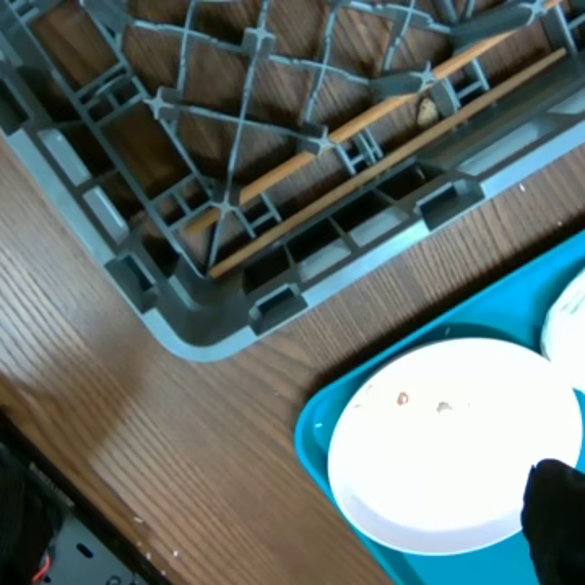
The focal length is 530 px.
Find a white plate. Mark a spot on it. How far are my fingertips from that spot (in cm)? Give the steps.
Where the fingertips would meet: at (268, 480), depth ≈ 9.5 cm
White plate: at (462, 413), depth ≈ 38.8 cm
Forward = object depth − fingertip depth = 38.8 − 9.5 = 29.3 cm
Right of the fingertips ≈ 13.9 cm
Down from the fingertips ≈ 5.4 cm
Distance = √(forward² + right² + down²) = √(29.3² + 13.9² + 5.4²) = 32.9 cm
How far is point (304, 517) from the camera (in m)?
0.42
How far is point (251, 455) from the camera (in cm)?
39.9
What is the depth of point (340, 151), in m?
0.31
